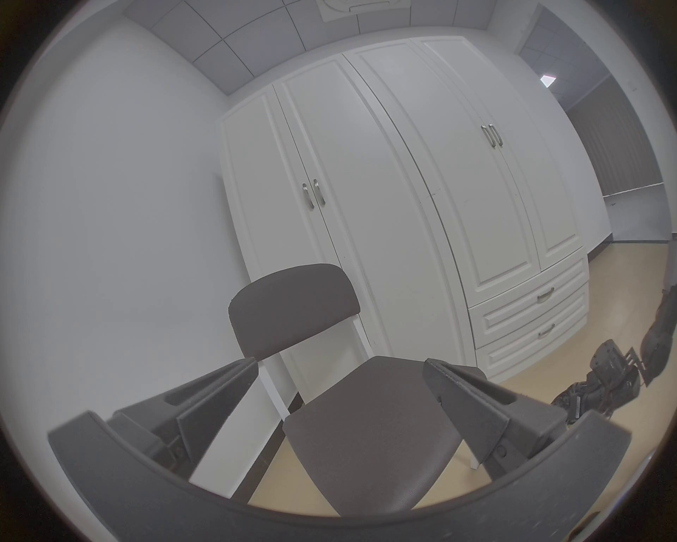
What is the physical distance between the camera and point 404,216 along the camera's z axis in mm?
614

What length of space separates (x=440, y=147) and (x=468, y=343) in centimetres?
77.3

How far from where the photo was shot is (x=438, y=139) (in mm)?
556

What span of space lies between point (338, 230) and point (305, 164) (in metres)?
0.310

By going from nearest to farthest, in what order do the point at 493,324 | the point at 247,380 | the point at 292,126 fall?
the point at 247,380 → the point at 493,324 → the point at 292,126

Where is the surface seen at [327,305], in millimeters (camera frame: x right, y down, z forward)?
(-32, 101, 544)

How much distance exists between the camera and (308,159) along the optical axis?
66.0 cm

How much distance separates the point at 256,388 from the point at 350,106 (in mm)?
1374

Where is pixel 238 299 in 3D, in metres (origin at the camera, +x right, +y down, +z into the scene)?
(-0.254, 0.071, 0.428)

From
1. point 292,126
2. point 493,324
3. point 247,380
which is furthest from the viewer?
point 292,126

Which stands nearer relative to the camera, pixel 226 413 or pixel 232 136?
pixel 226 413

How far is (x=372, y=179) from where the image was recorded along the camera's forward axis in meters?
0.622

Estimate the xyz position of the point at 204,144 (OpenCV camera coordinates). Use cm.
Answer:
(-93.1, -88.9, 93.4)

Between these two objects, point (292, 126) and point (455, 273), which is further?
point (292, 126)

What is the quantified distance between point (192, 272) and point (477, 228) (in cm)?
119.0

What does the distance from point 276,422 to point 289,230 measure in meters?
0.982

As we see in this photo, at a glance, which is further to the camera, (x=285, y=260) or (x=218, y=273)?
(x=218, y=273)

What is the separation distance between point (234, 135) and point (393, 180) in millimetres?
820

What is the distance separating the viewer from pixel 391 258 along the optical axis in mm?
635

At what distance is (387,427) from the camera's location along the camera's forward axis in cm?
27.4

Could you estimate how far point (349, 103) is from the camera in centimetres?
60.4

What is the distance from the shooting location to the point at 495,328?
22.47 inches

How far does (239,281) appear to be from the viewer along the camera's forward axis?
97.0 cm
